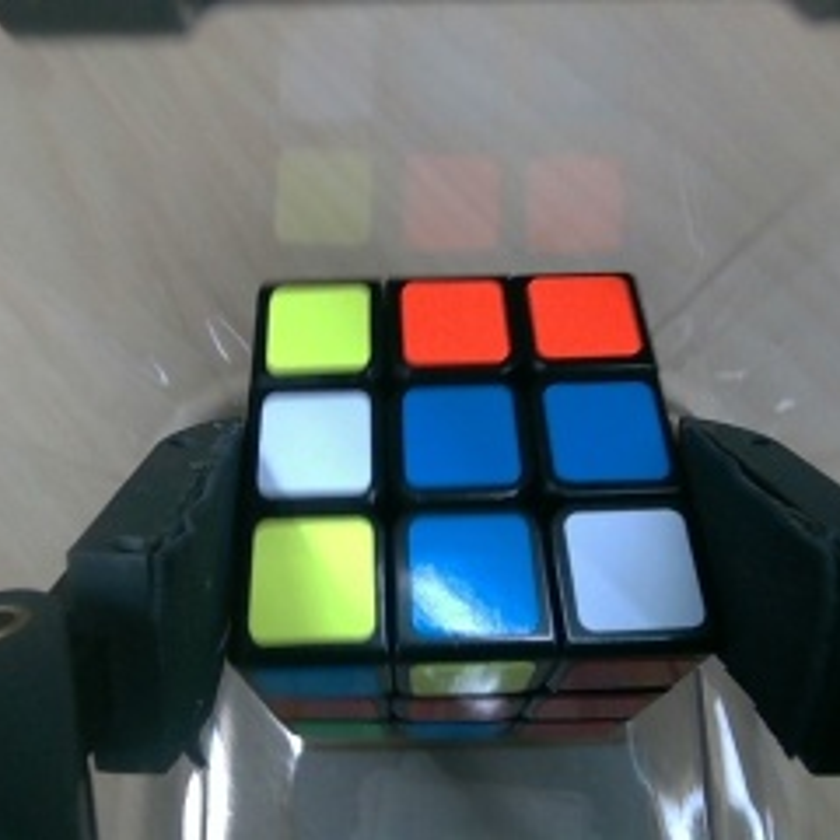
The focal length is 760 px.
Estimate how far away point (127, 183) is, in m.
0.18
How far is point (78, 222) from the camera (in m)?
0.17
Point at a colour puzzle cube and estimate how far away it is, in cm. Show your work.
Pixel: (470, 600)
Opposite edges: (239, 509), (684, 509)
Apparent size = 684 - 239 = 445 px
Physical size ~ 5.3 cm
Distance = focal length * physical size / apparent size = 760 * 5.3 / 445 = 9.1 cm
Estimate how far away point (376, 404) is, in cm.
9.6
